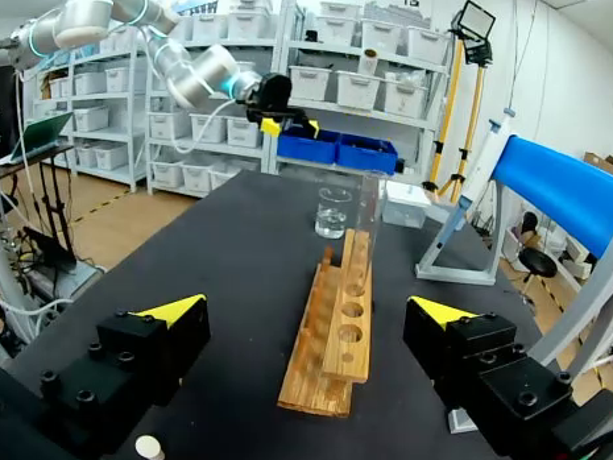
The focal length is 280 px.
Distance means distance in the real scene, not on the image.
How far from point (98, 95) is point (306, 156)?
2227 millimetres

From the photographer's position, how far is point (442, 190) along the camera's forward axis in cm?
198.4

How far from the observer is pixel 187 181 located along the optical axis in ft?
7.12

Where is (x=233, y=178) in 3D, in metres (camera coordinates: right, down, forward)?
(-0.211, -0.147, 0.778)

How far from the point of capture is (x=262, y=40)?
1.61 m

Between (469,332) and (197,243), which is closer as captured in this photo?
(469,332)

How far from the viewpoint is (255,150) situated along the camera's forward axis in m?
2.01

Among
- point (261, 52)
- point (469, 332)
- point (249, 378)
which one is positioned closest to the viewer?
point (469, 332)

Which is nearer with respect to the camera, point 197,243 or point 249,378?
point 249,378

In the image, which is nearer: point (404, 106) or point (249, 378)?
point (249, 378)

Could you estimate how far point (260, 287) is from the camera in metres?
0.39

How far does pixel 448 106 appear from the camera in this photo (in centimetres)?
149.9

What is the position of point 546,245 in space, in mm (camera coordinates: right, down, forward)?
(2217, 216, 1865)

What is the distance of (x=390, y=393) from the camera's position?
0.25 m

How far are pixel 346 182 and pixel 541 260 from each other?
162.2 centimetres

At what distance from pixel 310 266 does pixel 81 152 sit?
3.35 metres

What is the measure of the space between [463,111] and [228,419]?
2572 mm

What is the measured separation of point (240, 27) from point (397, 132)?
157.2cm

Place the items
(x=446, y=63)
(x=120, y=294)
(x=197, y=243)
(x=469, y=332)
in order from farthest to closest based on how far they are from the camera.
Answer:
1. (x=446, y=63)
2. (x=197, y=243)
3. (x=120, y=294)
4. (x=469, y=332)

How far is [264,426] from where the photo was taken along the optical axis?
0.688ft

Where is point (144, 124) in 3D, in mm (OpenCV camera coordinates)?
(-1745, -1085, 2454)

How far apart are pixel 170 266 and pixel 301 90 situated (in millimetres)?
1713

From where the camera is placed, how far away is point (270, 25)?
1.78 meters
